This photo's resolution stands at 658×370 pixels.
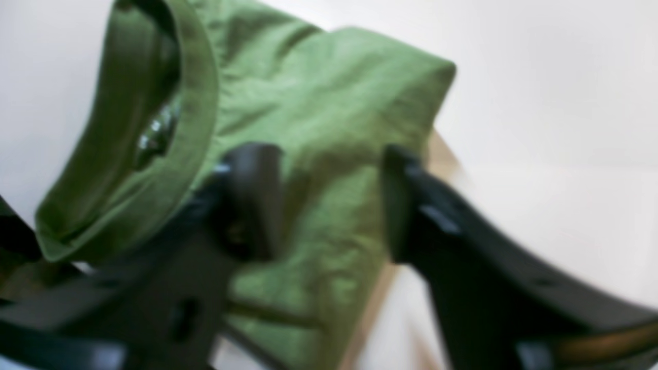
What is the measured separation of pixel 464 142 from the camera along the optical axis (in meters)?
0.21

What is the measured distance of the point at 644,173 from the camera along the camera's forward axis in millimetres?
198

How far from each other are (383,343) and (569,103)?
226mm

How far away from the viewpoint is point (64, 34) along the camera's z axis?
0.830ft

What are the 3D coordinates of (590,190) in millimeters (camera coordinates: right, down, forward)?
(184, 4, 197)

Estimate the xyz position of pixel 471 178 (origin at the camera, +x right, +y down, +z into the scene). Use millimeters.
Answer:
(103, -5, 205)

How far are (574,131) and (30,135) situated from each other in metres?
0.43

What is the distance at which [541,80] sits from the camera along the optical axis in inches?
8.73

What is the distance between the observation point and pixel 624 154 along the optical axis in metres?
0.20

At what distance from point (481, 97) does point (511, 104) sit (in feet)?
0.07

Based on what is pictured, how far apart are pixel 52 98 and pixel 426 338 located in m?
0.35

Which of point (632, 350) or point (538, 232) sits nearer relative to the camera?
point (632, 350)

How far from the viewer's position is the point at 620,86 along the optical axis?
217 millimetres

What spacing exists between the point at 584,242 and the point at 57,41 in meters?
0.46

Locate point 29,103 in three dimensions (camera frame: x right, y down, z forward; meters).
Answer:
(-0.256, -0.070, 0.236)

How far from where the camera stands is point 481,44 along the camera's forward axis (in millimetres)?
233

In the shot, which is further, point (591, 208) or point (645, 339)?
point (591, 208)

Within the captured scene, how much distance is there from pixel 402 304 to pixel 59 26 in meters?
0.38

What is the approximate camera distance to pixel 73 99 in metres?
0.23

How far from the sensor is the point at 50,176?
0.718 feet
